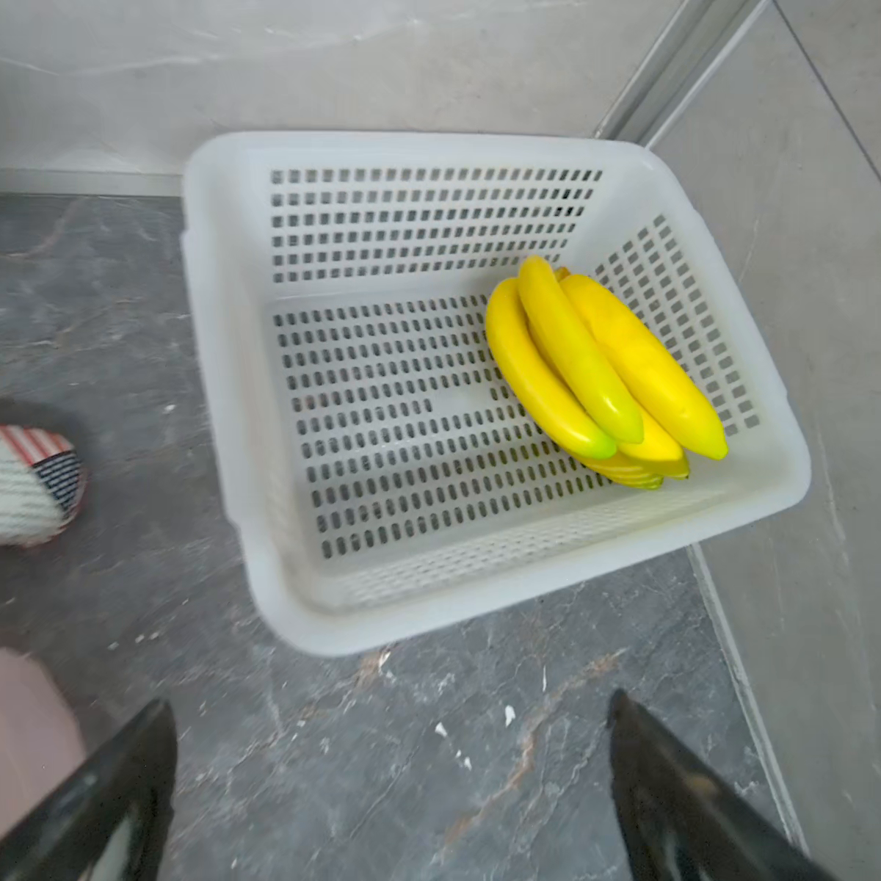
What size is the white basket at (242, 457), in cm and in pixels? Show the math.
Actual size ≈ 26.8 cm
Edges: (409, 133), (551, 591)
Size in the image = √((551 - 409)² + (591 - 133)²) = 480 px
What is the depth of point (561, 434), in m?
0.322
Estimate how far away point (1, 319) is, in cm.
30.6
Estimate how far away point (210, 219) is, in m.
0.259
